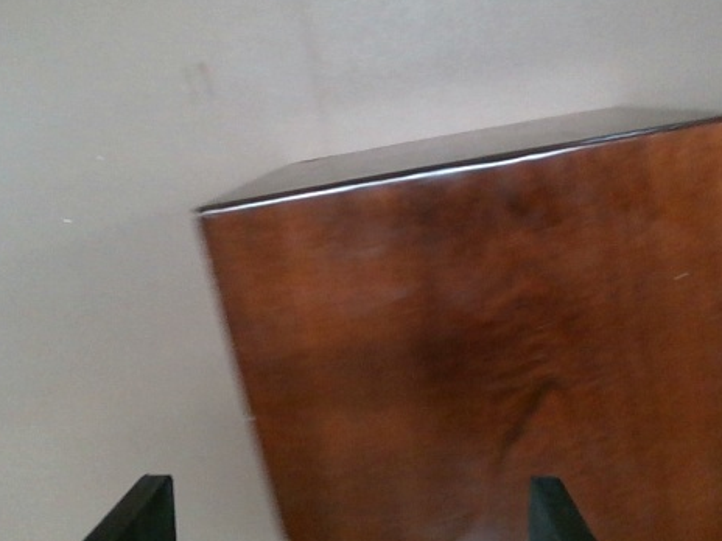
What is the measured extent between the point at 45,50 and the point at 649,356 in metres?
0.491

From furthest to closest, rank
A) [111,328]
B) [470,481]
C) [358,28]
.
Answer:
1. [111,328]
2. [358,28]
3. [470,481]

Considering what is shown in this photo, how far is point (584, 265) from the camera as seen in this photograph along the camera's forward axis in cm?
28.1

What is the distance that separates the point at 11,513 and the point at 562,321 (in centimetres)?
59.9

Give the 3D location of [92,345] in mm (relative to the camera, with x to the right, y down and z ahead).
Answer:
(-244, 69, 557)

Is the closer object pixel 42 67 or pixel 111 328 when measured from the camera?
pixel 42 67

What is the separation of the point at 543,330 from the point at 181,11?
36.9 cm

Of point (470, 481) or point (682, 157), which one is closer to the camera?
point (682, 157)

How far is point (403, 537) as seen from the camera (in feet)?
1.088

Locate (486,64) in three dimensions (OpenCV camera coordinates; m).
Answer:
(0.096, -0.157, 0.456)

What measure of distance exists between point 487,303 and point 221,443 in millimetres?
370

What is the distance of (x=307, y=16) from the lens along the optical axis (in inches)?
18.14

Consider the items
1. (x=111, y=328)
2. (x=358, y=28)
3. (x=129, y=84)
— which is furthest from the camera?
(x=111, y=328)

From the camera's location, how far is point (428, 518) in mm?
327

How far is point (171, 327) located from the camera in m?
0.544

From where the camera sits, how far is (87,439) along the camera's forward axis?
58.4 cm

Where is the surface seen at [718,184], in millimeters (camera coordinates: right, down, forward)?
(162, -39, 265)

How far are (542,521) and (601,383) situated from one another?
0.593ft

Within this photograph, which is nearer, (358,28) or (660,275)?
(660,275)

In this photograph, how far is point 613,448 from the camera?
30.5 centimetres

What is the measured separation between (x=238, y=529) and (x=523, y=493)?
37.2cm

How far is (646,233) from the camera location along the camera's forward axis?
27.4 cm

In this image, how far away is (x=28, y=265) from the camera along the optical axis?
1.775 feet
